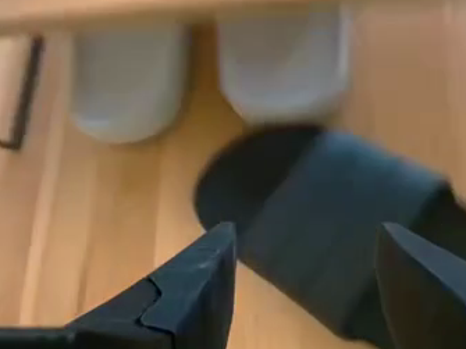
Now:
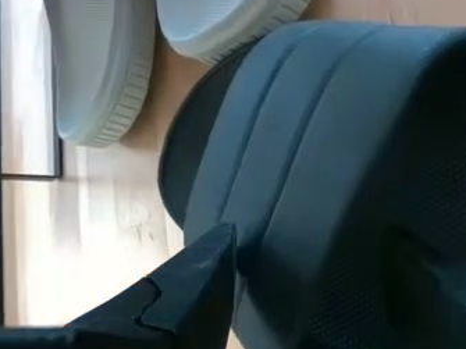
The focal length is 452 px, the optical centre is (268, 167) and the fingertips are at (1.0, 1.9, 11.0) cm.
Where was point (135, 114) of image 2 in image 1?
[152, 133]
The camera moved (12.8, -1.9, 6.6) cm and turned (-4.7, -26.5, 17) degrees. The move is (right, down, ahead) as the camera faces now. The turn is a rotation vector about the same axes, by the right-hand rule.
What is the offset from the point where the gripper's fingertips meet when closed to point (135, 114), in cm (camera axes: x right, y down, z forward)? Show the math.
Match in image 1: (152, 133)
Lens distortion: small
With the camera's turn undone = (152, 133) rotated by (4.7, 26.5, -17) degrees = (351, 100)
Parallax in x = 351 - 135 = 216 px
Pixels from centre = 351 - 268 = 83 px
Depth = (focal length * move right - pixels from centre * move ahead) / parallax = (452 * 12.8 - 83 * 6.6) / 216 = (5785.6 - 547.8) / 216 = 5237.8 / 216 = 24.2 cm
Right of the camera = (x - centre x) * depth / focal length = (135 - 268) * 24.2 / 452 = -7.1 cm
Down from the camera = (y - centre y) * depth / focal length = (114 - 167) * 24.2 / 452 = -2.8 cm
Offset = (right, down, depth) - fingertips = (-7.1, -2.8, 24.2) - (1.0, 1.9, 11.0) = (-8.1, -4.7, 13.2) cm
If I closed now, would that point be between the fingertips? no
